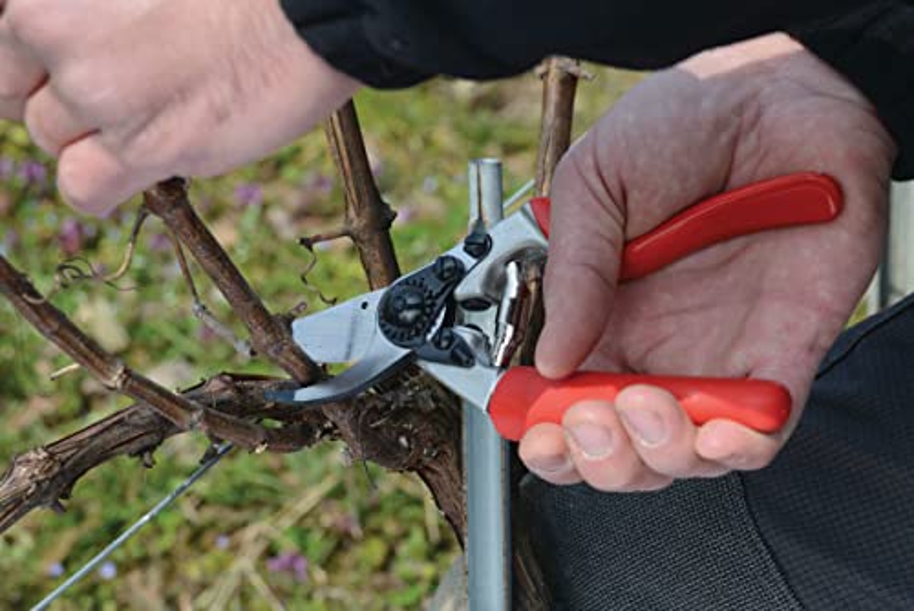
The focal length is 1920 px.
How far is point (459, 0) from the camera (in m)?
0.508
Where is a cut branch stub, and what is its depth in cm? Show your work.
Location: (231, 280)
Opposite edges: (156, 185), (308, 381)
Apparent size = sqrt((308 - 156)**2 + (381 - 185)**2) = 248 px
Actual size ~ 8.0 cm
Depth = focal length * actual size / apparent size = 1920 * 8.0 / 248 = 61.9 cm
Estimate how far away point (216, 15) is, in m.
0.521
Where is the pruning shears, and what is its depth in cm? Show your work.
Location: (494, 310)
Opposite edges: (269, 397), (839, 211)
Apparent size = sqrt((839 - 269)**2 + (397 - 211)**2) = 600 px
Actual size ~ 21.3 cm
Depth = focal length * actual size / apparent size = 1920 * 21.3 / 600 = 68.2 cm
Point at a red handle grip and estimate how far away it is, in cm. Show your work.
Location: (724, 220)
Opposite edges: (545, 235), (838, 194)
Apparent size = sqrt((838 - 545)**2 + (235 - 194)**2) = 296 px
Actual size ~ 10.3 cm
Depth = focal length * actual size / apparent size = 1920 * 10.3 / 296 = 66.8 cm
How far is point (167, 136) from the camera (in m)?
0.530
